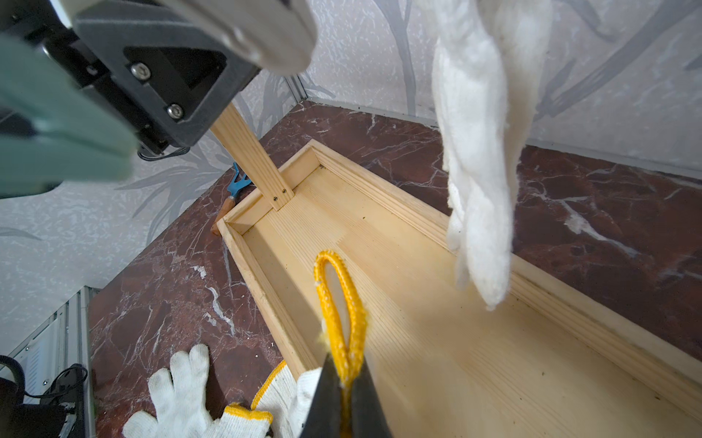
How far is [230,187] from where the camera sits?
0.58 m

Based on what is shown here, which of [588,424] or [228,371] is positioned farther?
[228,371]

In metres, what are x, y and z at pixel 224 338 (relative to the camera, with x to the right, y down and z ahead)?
(-0.179, 0.167, 0.372)

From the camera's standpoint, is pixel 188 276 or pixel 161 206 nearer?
pixel 188 276

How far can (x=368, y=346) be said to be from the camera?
28.9 cm

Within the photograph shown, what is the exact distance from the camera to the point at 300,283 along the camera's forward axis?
1.213 ft

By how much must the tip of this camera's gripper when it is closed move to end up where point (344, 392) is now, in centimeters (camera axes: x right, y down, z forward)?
(0.0, -0.3, -2.1)

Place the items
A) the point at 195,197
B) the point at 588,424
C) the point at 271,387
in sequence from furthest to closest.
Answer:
the point at 195,197
the point at 271,387
the point at 588,424

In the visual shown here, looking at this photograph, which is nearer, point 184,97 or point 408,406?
point 184,97

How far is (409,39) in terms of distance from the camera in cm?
41.9

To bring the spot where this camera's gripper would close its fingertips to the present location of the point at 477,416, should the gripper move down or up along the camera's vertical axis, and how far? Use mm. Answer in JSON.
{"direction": "down", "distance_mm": 116}

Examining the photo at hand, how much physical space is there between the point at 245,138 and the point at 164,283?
1.085ft

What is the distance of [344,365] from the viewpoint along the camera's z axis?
0.08m

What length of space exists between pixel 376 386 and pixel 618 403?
0.20m

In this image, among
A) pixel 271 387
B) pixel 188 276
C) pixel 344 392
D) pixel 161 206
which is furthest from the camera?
pixel 161 206

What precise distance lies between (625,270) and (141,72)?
1.379 ft

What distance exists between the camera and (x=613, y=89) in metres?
0.29

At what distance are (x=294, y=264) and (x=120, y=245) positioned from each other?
1.689 feet

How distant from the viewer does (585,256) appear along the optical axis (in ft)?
0.87

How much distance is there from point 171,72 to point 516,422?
0.35 metres

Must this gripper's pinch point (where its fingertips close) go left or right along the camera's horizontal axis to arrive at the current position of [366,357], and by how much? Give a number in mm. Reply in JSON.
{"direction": "right", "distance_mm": 27}

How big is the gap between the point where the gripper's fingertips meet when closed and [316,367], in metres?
0.23

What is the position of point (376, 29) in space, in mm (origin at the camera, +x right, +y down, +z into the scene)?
(61, -324, 448)

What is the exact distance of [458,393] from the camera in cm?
23.8

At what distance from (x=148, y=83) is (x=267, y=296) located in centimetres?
25.4

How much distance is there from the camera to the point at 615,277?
0.25 metres

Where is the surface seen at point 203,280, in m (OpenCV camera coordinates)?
(-0.257, 0.103, 0.455)
